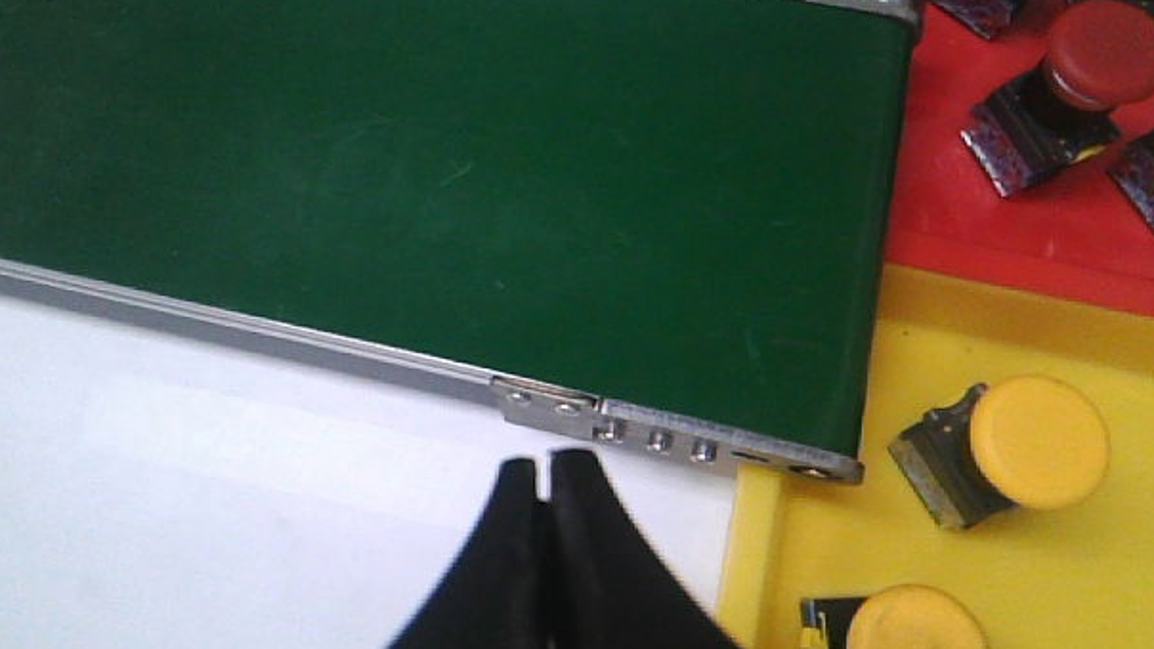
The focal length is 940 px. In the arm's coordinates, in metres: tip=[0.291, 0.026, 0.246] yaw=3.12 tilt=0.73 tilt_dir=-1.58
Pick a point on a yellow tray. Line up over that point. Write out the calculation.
Yellow tray: at (1057, 585)
Where the gripper would land: (569, 594)
Offset right in the picture ≈ 0.167 m
Offset up in the picture ≈ 0.005 m
Picture right, in the arm's axes = (cos(yaw), sin(yaw)) = (cos(3.12), sin(3.12)) = (-1.000, 0.022)
Picture up, in the arm's axes = (-sin(yaw), cos(yaw)) = (-0.022, -1.000)
Move = offset right · picture right + offset up · picture up = 0.167 · (-1.000, 0.022) + 0.005 · (-0.022, -1.000) = (-0.167, -0.001) m
Target = tip + move = (0.291, 0.026) + (-0.167, -0.001) = (0.124, 0.025) m
Length of the move = √((-0.167)² + (-0.001)²) = 0.167 m
Lined up to begin with (within 0.02 m)? 0.167 ≥ 0.02, so no
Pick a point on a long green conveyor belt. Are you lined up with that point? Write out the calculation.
Long green conveyor belt: at (493, 165)
Where the gripper would land: (569, 594)
Offset right in the picture ≈ -0.022 m
Offset up in the picture ≈ 0.133 m
Picture right, in the arm's axes = (cos(yaw), sin(yaw)) = (cos(3.12), sin(3.12)) = (-1.000, 0.022)
Picture up, in the arm's axes = (-sin(yaw), cos(yaw)) = (-0.022, -1.000)
Move = offset right · picture right + offset up · picture up = -0.022 · (-1.000, 0.022) + 0.133 · (-0.022, -1.000) = (0.019, -0.133) m
Target = tip + move = (0.291, 0.026) + (0.019, -0.133) = (0.310, -0.107) m
Length of the move = √(0.019² + (-0.133)²) = 0.134 m
Lined up (within 0.02 m)? 0.134 ≥ 0.02, so no
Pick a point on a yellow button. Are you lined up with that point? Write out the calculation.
Yellow button: at (918, 648)
Where the gripper would land: (569, 594)
Offset right in the picture ≈ 0.092 m
Offset up in the picture ≈ -0.015 m
Picture right, in the arm's axes = (cos(yaw), sin(yaw)) = (cos(3.12), sin(3.12)) = (-1.000, 0.022)
Picture up, in the arm's axes = (-sin(yaw), cos(yaw)) = (-0.022, -1.000)
Move = offset right · picture right + offset up · picture up = 0.092 · (-1.000, 0.022) + (-0.015) · (-0.022, -1.000) = (-0.092, 0.017) m
Target = tip + move = (0.291, 0.026) + (-0.092, 0.017) = (0.199, 0.043) m
Length of the move = √((-0.092)² + 0.017²) = 0.094 m
Lined up (within 0.02 m)? 0.094 ≥ 0.02, so no
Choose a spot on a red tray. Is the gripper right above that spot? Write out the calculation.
Red tray: at (1067, 237)
Where the gripper would land: (569, 594)
Offset right in the picture ≈ 0.192 m
Offset up in the picture ≈ 0.130 m
Picture right, in the arm's axes = (cos(yaw), sin(yaw)) = (cos(3.12), sin(3.12)) = (-1.000, 0.022)
Picture up, in the arm's axes = (-sin(yaw), cos(yaw)) = (-0.022, -1.000)
Move = offset right · picture right + offset up · picture up = 0.192 · (-1.000, 0.022) + 0.130 · (-0.022, -1.000) = (-0.195, -0.126) m
Target = tip + move = (0.291, 0.026) + (-0.195, -0.126) = (0.096, -0.100) m
Length of the move = √((-0.195)² + (-0.126)²) = 0.232 m
Lined up (within 0.02 m)? 0.232 ≥ 0.02, so no
